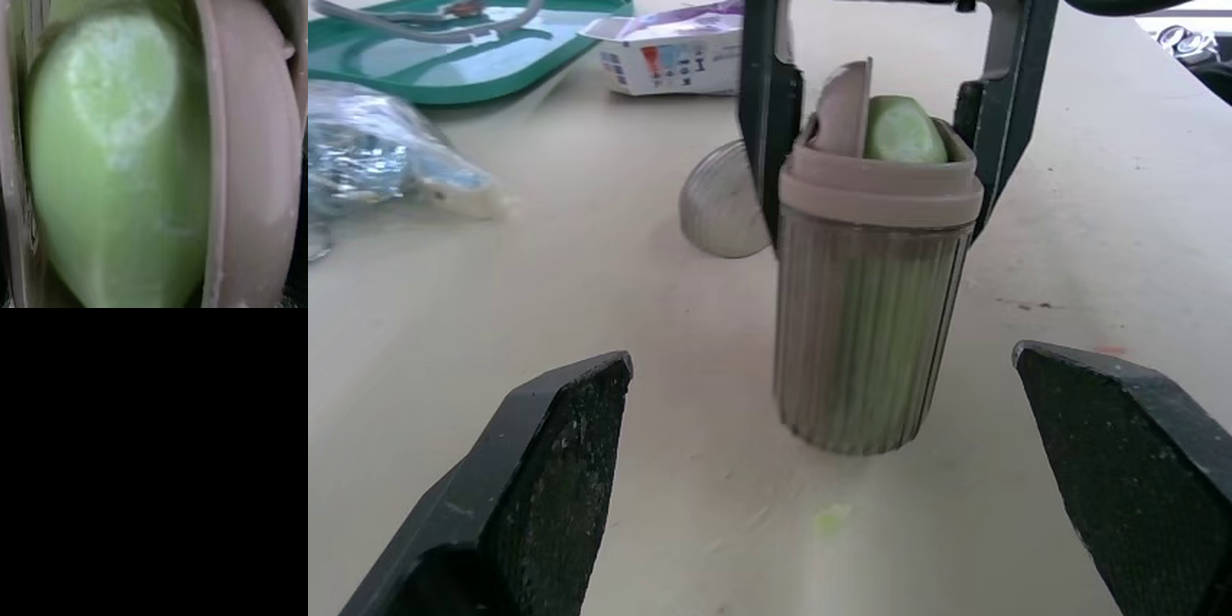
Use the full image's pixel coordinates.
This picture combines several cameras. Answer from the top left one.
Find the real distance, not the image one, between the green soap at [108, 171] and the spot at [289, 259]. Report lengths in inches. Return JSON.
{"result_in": 1.0}
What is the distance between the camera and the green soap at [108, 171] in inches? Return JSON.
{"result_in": 2.3}
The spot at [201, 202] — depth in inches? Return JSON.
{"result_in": 2.5}
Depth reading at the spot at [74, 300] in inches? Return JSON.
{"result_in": 3.0}
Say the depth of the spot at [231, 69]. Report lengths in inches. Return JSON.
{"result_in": 2.3}
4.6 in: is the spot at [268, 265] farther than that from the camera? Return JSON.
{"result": false}
